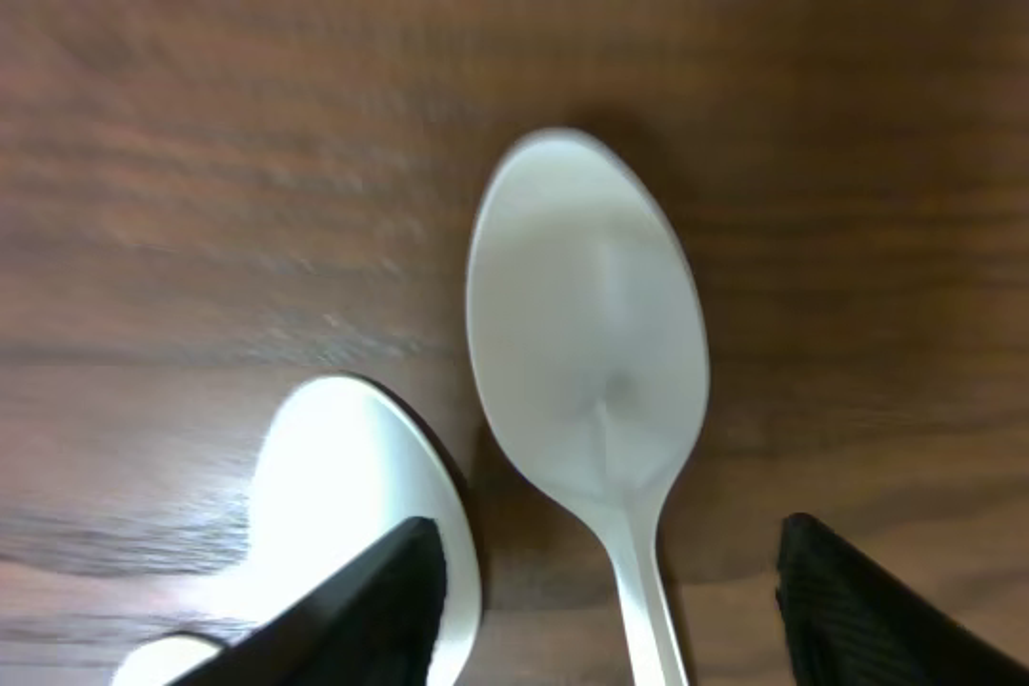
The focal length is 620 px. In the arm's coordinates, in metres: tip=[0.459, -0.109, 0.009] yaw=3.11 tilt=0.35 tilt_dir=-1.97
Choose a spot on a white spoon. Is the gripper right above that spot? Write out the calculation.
White spoon: pixel (582, 303)
Spot straight below the gripper: (586, 519)
Offset right in the picture ≈ -0.001 m
Offset up in the picture ≈ 0.039 m
Picture right, in the arm's axes = (cos(yaw), sin(yaw)) = (cos(3.11), sin(3.11)) = (-1.000, 0.032)
Picture up, in the arm's axes = (-sin(yaw), cos(yaw)) = (-0.032, -1.000)
Move = offset right * picture right + offset up * picture up = -0.001 * (-1.000, 0.032) + 0.039 * (-0.032, -1.000) = (0.000, -0.039) m
New position = tip + move = (0.459, -0.109) + (0.000, -0.039) = (0.459, -0.148) m
Length of the move = sqrt(0.000^2 + (-0.039)^2) = 0.039 m
Lined up (within 0.02 m)? 0.039 >= 0.02, so no
